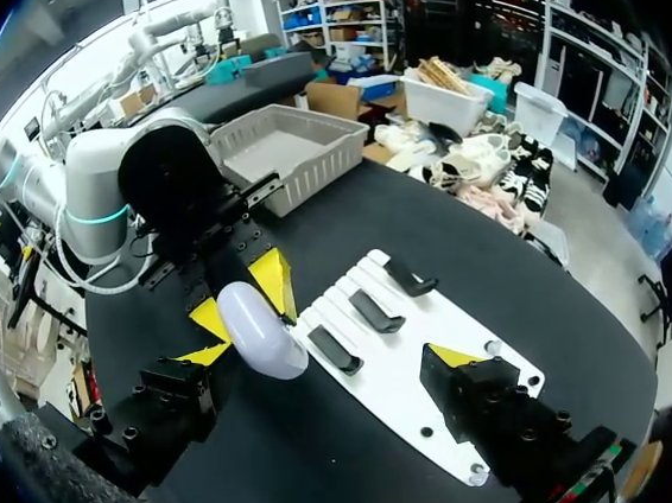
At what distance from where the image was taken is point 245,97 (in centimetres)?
100.3

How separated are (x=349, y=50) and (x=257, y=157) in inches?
129.72

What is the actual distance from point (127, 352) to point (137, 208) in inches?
12.67

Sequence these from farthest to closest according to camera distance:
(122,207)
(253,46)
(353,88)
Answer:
(253,46) → (353,88) → (122,207)

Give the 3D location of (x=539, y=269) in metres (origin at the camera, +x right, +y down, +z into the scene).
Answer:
(0.318, 0.027, 0.296)

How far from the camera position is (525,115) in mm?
841

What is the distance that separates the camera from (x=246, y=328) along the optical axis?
9.5 cm

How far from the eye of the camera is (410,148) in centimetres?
85.8

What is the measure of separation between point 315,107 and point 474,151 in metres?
1.102

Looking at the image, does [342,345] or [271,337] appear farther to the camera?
[342,345]

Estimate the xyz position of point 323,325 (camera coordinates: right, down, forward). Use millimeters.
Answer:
(-14, 87, 284)

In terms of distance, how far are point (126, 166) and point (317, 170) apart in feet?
1.069

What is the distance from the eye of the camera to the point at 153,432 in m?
0.036

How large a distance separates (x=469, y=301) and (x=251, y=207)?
278mm

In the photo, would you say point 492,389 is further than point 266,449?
No

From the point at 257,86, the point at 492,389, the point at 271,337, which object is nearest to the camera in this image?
the point at 492,389

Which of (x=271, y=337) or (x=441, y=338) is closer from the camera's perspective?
(x=271, y=337)

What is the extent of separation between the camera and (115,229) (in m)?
0.234

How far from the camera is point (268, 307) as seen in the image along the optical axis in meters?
0.106

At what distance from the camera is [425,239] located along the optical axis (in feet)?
1.164

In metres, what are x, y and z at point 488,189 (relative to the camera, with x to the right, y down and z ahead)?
(0.540, -0.222, 0.750)

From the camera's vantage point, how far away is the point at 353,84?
1831mm

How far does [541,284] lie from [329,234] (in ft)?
1.125
